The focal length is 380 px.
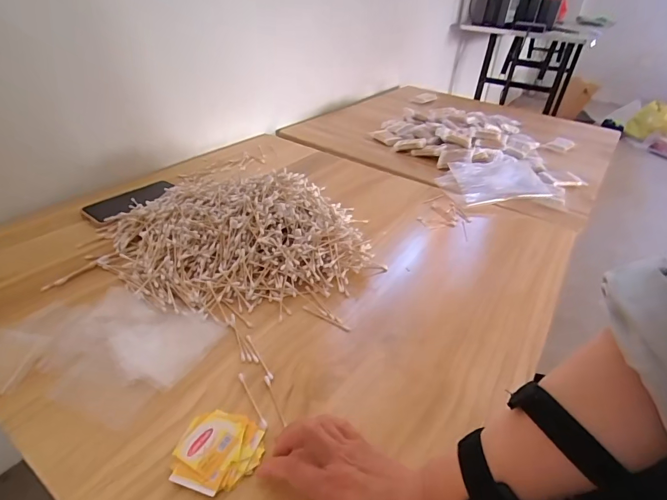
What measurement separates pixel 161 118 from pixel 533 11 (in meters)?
2.07

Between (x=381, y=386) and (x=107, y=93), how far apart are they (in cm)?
107.1

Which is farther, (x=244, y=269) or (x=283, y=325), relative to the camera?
(x=244, y=269)

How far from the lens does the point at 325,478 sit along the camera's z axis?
0.30m

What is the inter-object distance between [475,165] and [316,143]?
1.390 feet

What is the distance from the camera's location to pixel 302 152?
3.300 ft

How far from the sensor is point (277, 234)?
57.0cm

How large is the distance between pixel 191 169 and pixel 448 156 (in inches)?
24.32

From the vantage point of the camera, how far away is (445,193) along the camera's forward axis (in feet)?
2.73

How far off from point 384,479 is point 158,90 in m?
1.09

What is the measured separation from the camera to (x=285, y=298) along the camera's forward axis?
1.730ft

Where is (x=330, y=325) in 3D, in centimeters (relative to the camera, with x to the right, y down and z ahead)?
(-0.4, 9.6, 49.2)

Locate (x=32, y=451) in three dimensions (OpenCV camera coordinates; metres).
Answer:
(-0.267, 0.179, 0.341)

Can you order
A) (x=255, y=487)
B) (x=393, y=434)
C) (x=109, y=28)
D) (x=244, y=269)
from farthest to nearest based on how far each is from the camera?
1. (x=109, y=28)
2. (x=244, y=269)
3. (x=393, y=434)
4. (x=255, y=487)

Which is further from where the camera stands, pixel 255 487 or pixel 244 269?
pixel 244 269

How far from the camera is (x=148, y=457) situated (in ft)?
1.14

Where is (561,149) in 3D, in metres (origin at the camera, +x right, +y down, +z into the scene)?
(0.659, -0.290, 1.110)

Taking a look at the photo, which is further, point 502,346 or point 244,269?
point 244,269

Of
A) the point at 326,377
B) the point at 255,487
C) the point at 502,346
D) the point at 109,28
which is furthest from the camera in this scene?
the point at 109,28

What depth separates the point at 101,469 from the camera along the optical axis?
33.4 centimetres

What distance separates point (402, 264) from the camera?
61.0 centimetres

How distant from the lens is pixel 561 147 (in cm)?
111.3

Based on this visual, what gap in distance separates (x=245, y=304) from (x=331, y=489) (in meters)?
0.27
